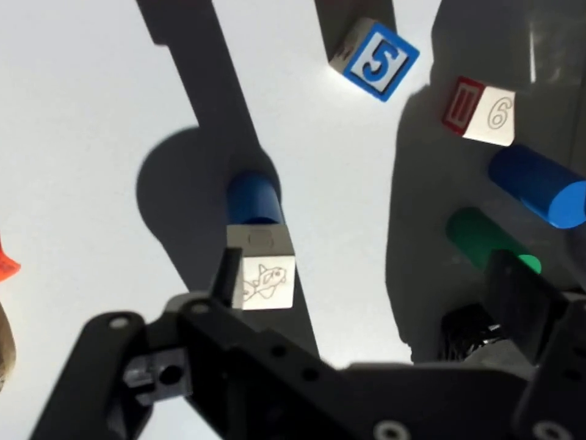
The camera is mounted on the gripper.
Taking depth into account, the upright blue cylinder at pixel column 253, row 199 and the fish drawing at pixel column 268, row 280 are 2 inches apart.
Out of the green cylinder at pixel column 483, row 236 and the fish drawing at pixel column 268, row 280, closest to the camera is the fish drawing.
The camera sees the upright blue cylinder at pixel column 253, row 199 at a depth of 9 inches.
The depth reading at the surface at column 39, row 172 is 10 inches.
